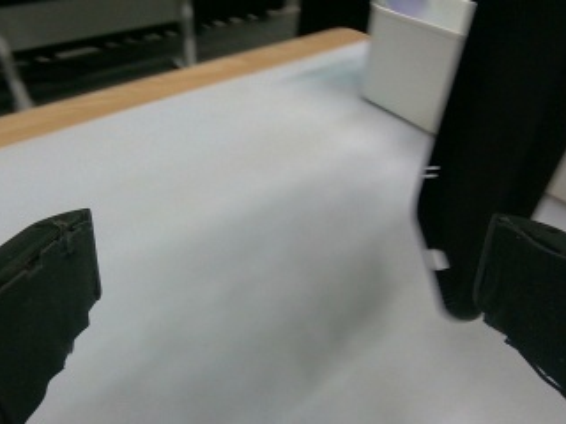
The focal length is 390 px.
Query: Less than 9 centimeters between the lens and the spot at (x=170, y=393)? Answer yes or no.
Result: No.
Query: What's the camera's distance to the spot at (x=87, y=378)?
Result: 18.8 centimeters.
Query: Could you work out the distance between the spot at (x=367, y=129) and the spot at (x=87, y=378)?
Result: 31.7 centimeters.
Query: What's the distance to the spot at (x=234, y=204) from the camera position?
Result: 29.3 centimeters.
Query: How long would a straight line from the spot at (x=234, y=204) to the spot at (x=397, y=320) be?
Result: 14.0 centimeters.
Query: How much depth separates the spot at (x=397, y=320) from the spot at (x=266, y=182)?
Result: 8.2 centimeters.
